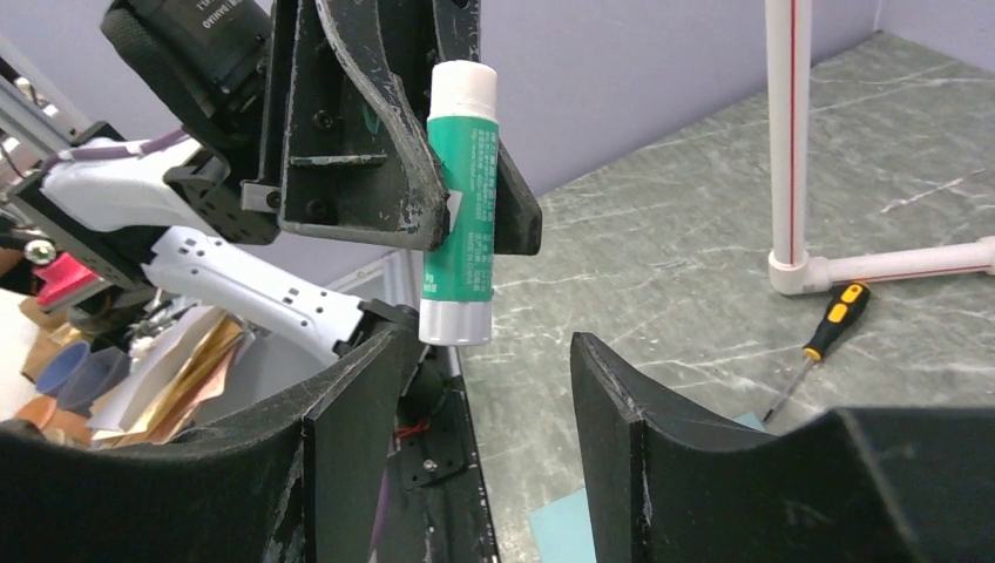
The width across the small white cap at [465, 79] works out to 1.7 centimetres.
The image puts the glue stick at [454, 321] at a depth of 12.9 centimetres.
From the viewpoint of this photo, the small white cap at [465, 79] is 13.0 centimetres away.
